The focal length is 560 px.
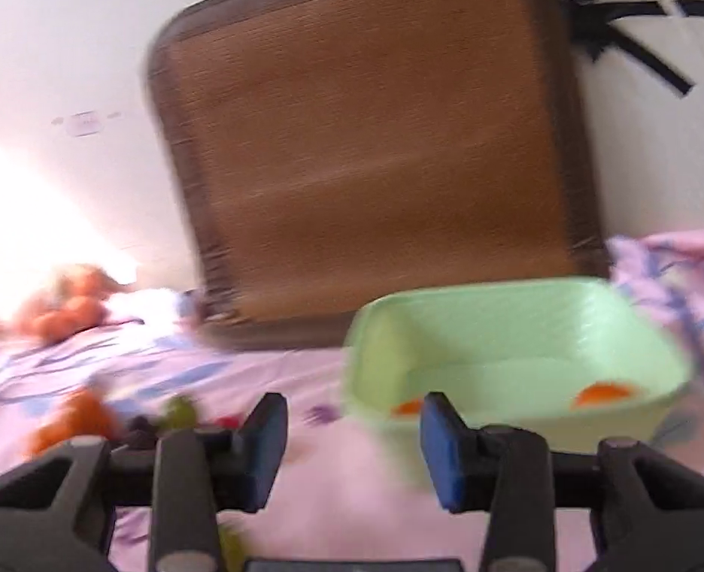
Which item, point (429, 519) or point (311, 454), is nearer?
point (429, 519)

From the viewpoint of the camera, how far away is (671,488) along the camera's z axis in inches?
2.82

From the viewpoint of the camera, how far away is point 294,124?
0.49 metres

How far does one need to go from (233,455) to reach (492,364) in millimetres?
313

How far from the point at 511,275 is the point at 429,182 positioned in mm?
110

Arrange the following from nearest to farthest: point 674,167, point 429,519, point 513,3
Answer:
point 429,519 → point 513,3 → point 674,167

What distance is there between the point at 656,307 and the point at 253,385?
1.055ft

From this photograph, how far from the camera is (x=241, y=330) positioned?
0.50m

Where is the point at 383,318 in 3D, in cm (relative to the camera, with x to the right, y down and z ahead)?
(2.2, 2.2, 38.1)

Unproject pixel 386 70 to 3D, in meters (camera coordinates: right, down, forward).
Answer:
(0.029, -0.185, 0.456)

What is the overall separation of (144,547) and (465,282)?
1.160 feet

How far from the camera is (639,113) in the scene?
0.45 m

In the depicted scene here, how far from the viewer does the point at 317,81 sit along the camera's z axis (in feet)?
1.54

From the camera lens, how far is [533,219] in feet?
1.55

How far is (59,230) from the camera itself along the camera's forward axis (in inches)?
23.29

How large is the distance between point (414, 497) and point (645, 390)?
0.451ft

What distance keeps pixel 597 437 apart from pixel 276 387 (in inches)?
9.04

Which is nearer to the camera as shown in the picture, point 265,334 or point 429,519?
point 429,519

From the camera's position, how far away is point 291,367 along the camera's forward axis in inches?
16.57

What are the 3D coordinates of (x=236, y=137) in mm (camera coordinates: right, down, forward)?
(-108, -139, 505)

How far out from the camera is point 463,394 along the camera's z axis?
0.35 m

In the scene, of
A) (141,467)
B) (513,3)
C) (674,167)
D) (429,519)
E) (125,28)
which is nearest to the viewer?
(141,467)

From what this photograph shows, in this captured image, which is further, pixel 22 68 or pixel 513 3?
pixel 22 68
